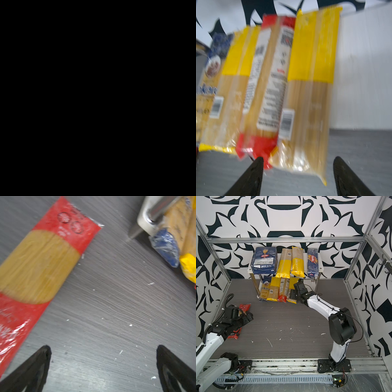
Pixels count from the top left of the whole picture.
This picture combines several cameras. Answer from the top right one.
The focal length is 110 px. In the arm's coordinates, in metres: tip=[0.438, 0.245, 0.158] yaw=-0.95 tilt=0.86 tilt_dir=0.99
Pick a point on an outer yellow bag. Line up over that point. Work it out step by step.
Outer yellow bag: at (310, 85)
Going straight down, the gripper lands at: (314, 153)
Error right in the image ≈ 0.000 m
Error up in the image ≈ 0.087 m
Image right, in the arm's axes = (cos(yaw), sin(yaw)) = (cos(-0.95), sin(-0.95)) = (0.582, -0.813)
Image up, in the arm's axes = (-sin(yaw), cos(yaw)) = (0.813, 0.582)
Move = error right × image right + error up × image up = 0.000 × (0.582, -0.813) + 0.087 × (0.813, 0.582) = (0.071, 0.051) m
Target = tip + move = (0.438, 0.245) + (0.071, 0.051) = (0.509, 0.296) m
Length of the move = √(0.071² + 0.051²) = 0.087 m
Lined up to begin with (within 0.02 m)? 0.087 ≥ 0.02, so no
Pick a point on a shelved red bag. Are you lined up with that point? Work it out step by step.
Shelved red bag: at (259, 147)
Going straight down, the gripper lands at: (314, 153)
Error right in the image ≈ -0.076 m
Error up in the image ≈ 0.006 m
Image right, in the arm's axes = (cos(yaw), sin(yaw)) = (cos(-0.95), sin(-0.95)) = (0.582, -0.813)
Image up, in the arm's axes = (-sin(yaw), cos(yaw)) = (0.813, 0.582)
Move = error right × image right + error up × image up = -0.076 × (0.582, -0.813) + 0.006 × (0.813, 0.582) = (-0.039, 0.065) m
Target = tip + move = (0.438, 0.245) + (-0.039, 0.065) = (0.399, 0.310) m
Length of the move = √((-0.039)² + 0.065²) = 0.076 m
Lined up (within 0.02 m)? 0.076 ≥ 0.02, so no
